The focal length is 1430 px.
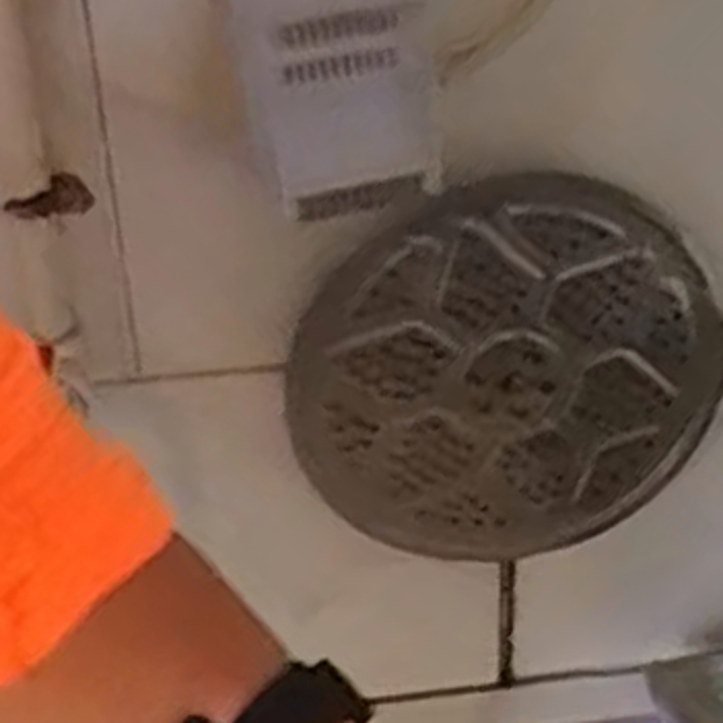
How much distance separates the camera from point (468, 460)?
0.911m

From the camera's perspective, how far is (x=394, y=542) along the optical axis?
3.060ft

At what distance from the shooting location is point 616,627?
103.0cm

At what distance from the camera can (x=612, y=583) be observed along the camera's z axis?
1.031 meters

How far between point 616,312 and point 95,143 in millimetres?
325

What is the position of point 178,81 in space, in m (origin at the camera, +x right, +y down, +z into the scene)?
(-0.095, -0.146, 0.775)

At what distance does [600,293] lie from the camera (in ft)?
2.861

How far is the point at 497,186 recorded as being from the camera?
0.857m

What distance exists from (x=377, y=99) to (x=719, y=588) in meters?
0.474

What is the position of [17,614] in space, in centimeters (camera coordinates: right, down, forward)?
(-7.7, 5.7, 32.8)

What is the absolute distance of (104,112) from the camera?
801mm

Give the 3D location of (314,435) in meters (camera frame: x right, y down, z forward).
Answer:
(-0.029, 0.047, 0.902)

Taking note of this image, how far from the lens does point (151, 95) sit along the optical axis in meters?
0.785

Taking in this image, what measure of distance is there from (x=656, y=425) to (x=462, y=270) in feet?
0.566

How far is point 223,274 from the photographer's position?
0.822m
